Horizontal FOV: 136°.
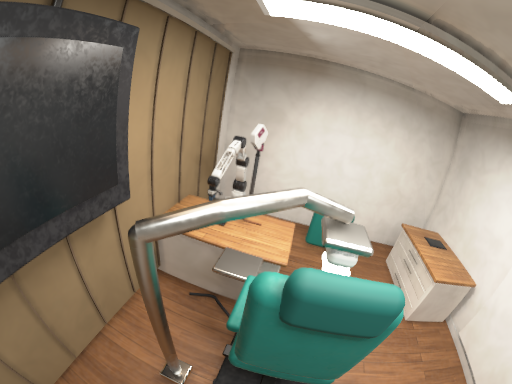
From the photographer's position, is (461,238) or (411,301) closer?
(411,301)

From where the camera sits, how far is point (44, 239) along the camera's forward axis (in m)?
0.649

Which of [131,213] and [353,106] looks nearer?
[131,213]

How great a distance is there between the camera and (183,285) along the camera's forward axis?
2.230 meters

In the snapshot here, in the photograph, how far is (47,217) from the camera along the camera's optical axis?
653 mm

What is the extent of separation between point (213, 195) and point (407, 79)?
3.183 metres

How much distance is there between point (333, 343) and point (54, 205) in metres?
1.363

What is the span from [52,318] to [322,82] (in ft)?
13.934

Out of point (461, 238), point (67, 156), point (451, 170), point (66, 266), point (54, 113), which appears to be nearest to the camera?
point (54, 113)

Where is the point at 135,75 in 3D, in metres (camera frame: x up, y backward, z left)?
(0.849, -1.242, 0.878)

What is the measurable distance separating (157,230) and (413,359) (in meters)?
2.860

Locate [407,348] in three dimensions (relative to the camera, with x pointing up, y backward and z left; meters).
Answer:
(-1.823, -1.595, -1.765)

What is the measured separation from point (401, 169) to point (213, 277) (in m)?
3.432

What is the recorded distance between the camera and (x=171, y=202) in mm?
2282

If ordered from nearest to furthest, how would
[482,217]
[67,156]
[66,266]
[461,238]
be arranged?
1. [67,156]
2. [66,266]
3. [482,217]
4. [461,238]

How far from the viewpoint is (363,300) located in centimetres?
56.0

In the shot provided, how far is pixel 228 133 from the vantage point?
148.16 inches

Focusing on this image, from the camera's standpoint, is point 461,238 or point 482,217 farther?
point 461,238

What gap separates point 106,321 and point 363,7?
3.137 m

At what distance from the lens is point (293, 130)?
11.365ft

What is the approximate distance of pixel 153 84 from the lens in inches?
57.70

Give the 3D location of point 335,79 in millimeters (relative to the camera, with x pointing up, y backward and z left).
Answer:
(1808, -2983, -1278)

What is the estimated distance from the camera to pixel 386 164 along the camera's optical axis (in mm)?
3229
